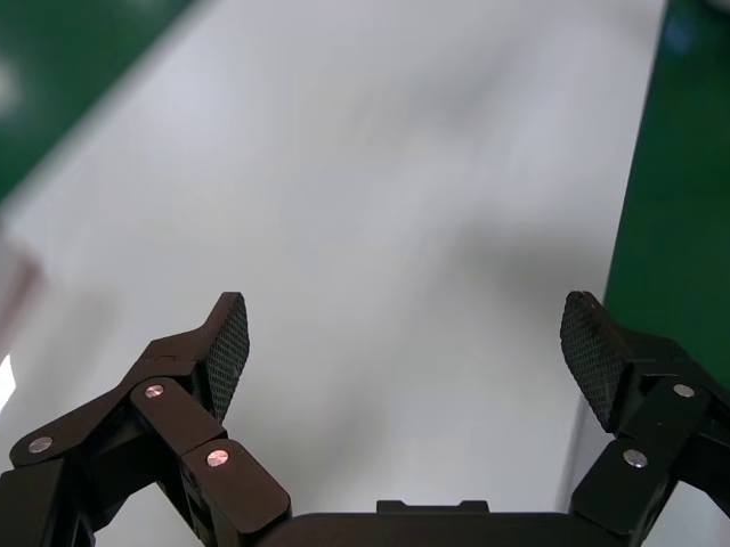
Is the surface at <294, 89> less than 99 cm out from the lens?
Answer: Yes.
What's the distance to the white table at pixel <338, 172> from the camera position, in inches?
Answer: 18.1 in.
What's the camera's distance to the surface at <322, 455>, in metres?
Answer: 0.375 m.
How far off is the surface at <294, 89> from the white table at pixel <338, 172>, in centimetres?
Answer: 10.1 cm.
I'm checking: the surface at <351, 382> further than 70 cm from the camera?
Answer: No.
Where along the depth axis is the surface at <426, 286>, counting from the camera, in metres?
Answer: 0.436 m.
